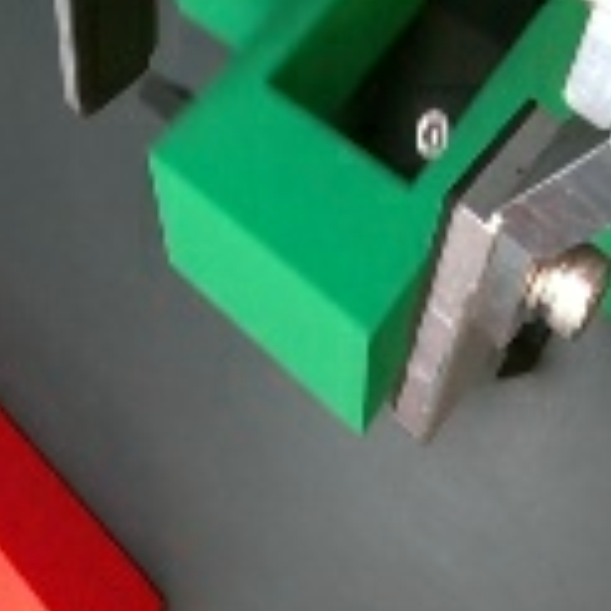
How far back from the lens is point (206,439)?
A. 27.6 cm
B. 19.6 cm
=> A. 27.6 cm
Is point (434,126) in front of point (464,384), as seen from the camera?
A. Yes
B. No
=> B. No
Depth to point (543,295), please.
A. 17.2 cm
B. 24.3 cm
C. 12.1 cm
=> C. 12.1 cm
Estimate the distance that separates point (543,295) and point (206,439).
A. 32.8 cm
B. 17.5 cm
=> B. 17.5 cm
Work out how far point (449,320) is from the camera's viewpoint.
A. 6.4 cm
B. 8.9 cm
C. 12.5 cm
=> C. 12.5 cm
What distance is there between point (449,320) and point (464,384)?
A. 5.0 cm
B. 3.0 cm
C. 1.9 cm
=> C. 1.9 cm
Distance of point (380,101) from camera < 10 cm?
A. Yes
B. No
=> B. No
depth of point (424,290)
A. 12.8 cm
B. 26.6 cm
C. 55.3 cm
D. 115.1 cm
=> A. 12.8 cm
